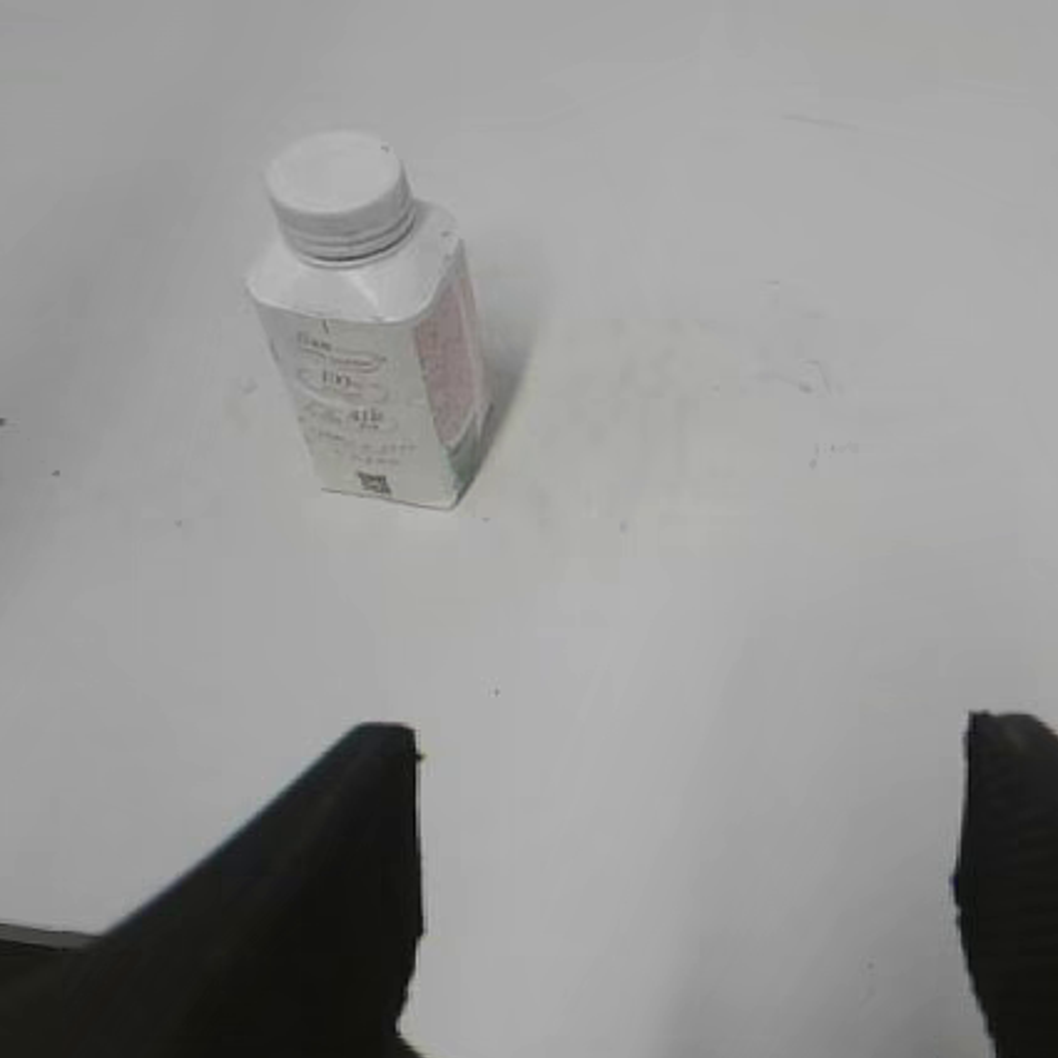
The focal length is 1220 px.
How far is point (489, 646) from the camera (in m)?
0.402
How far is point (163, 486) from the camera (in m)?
0.444
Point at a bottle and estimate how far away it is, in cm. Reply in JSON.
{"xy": [359, 287], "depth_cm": 36.2}
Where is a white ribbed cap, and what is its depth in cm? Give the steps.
Location: (337, 187)
Edges: (276, 217), (404, 175)
Span in pixels = √((404 - 276)² + (217 - 175)²) = 135 px
Real span ≈ 3.8 cm
Depth = focal length · real span / span in pixels = 1220 · 3.8 / 135 = 34.3 cm
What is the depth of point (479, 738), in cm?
38.2
